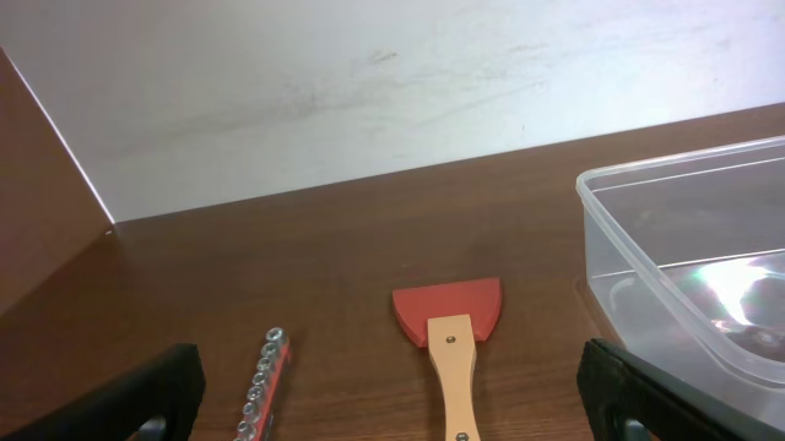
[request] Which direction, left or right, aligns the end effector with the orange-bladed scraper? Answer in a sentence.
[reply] Aligning the TCP with the orange-bladed scraper requires a shift to the right.
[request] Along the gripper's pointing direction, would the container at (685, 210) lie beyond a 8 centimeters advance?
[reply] yes
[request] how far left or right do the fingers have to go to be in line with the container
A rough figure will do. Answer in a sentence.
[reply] The left/right gap between the gripper fingers and the container measures 22 centimeters right.
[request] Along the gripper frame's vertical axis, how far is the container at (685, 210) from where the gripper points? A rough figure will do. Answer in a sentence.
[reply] For the arm to point straight at the container at (685, 210), its up/down shift in the tool frame is 5 centimeters down.
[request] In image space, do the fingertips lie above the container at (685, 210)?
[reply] No.
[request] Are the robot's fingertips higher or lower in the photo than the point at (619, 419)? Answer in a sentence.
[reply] The robot's fingertips are higher in the photo.
